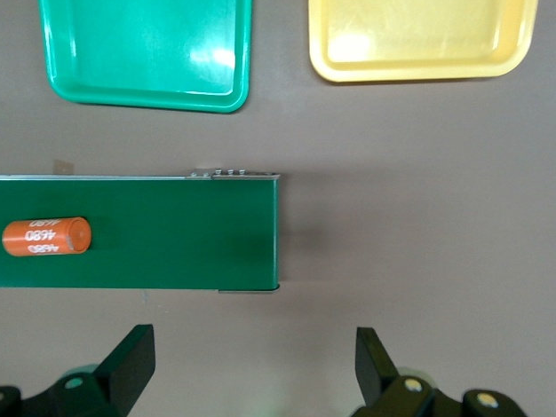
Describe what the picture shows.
An orange battery-like cylinder rests on a green conveyor-like surface, with a green tray and a yellow tray above it and two black gripper fingers at the bottom.
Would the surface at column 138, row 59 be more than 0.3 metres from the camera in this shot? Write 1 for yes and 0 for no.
1
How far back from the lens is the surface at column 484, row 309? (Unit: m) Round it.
~0.54 metres
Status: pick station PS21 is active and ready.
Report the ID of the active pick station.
PS21
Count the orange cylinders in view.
There is one orange cylinder.
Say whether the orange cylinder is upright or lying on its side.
Lying on its side
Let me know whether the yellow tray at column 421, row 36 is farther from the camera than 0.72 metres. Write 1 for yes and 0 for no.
0
